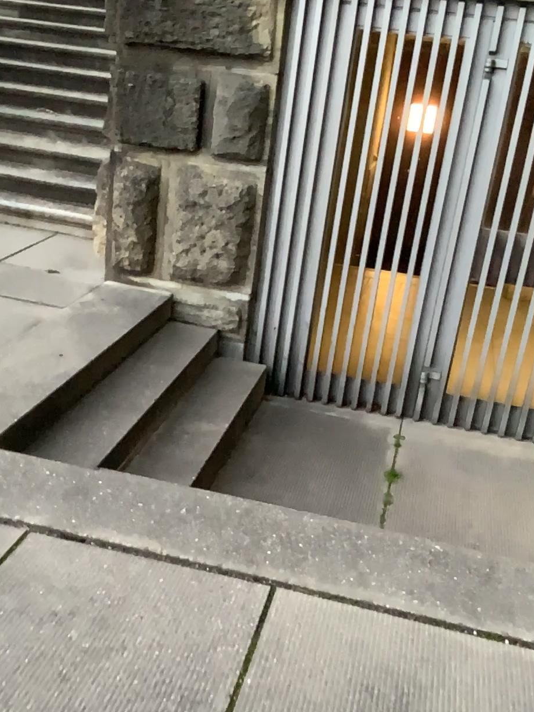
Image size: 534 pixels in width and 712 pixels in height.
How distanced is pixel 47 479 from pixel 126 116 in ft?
8.59

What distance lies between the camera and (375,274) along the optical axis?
16.5 ft

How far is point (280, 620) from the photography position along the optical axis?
8.02ft

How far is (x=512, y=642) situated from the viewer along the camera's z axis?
2.48 m

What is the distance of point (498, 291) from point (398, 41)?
135 centimetres

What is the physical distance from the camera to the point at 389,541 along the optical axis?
2891 mm

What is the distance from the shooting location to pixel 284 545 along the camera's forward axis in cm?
278

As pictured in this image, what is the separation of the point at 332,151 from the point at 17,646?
11.0ft

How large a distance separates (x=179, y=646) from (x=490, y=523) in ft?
7.29

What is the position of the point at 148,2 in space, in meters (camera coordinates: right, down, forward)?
(-0.60, -1.77, 4.77)

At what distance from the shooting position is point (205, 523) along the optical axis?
2.82 meters

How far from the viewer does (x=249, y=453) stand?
457 cm

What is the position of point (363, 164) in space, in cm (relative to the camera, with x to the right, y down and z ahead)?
(49, -98, 486)

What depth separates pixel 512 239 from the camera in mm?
4829

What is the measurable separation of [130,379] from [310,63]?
185 centimetres

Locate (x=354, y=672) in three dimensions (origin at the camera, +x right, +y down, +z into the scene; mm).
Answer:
(216, 782, 2267)

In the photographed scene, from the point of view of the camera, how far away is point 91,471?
308 cm
